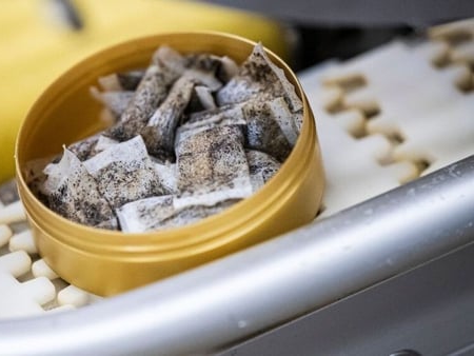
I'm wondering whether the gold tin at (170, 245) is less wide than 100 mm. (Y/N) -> Y
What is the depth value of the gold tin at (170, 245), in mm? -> approx. 278 mm
